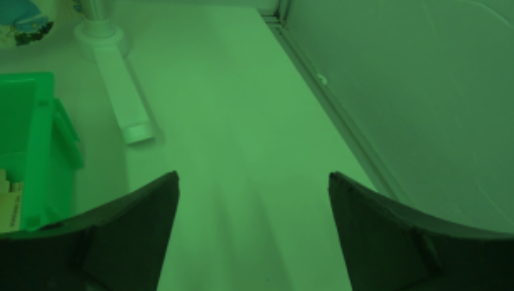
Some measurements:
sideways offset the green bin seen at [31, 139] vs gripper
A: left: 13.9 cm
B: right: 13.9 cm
A
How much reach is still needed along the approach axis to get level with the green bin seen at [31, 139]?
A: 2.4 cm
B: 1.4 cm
A
